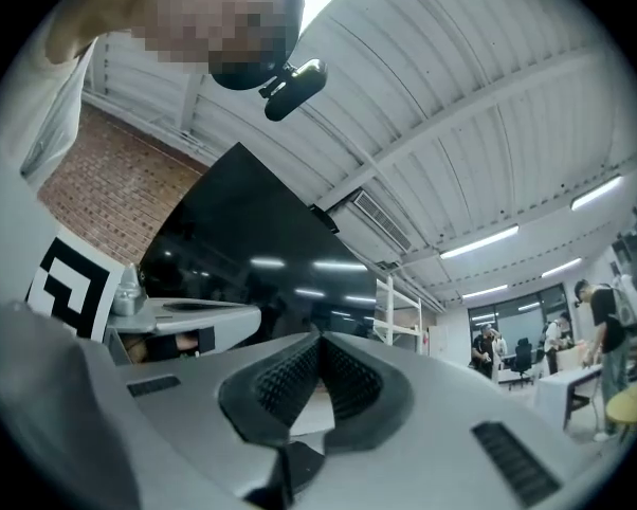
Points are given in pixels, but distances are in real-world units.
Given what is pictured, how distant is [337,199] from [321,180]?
0.344 meters

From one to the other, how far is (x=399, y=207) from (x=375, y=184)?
521 mm

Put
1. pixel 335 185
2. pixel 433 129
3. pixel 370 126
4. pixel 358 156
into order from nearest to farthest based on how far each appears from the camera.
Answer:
1. pixel 433 129
2. pixel 370 126
3. pixel 358 156
4. pixel 335 185

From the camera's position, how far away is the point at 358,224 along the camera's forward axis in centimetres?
207.3

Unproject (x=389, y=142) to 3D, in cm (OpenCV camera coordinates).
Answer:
(73.0, -115.6, 136.1)

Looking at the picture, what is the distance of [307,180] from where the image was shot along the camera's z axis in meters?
1.978

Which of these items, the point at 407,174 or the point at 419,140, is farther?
the point at 407,174

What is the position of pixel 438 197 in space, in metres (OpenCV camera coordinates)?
(1.565, -0.758, 1.734)

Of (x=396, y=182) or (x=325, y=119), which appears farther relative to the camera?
(x=396, y=182)

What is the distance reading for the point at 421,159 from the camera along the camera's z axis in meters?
1.419

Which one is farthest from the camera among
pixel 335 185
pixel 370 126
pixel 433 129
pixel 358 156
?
pixel 335 185

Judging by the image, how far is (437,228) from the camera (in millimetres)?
2151

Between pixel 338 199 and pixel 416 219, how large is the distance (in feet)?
4.008

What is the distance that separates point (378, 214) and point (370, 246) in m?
0.615

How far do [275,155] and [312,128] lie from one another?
0.562 m

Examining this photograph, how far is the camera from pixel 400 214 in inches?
84.31

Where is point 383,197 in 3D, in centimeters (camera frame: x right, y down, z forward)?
(86.8, -77.3, 198.3)

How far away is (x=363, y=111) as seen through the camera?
117.1cm

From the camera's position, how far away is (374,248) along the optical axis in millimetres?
2414

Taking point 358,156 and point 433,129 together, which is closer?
point 433,129

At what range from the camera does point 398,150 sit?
1247 mm

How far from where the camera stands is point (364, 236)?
2.246 metres

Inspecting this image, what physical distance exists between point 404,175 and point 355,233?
0.997 metres
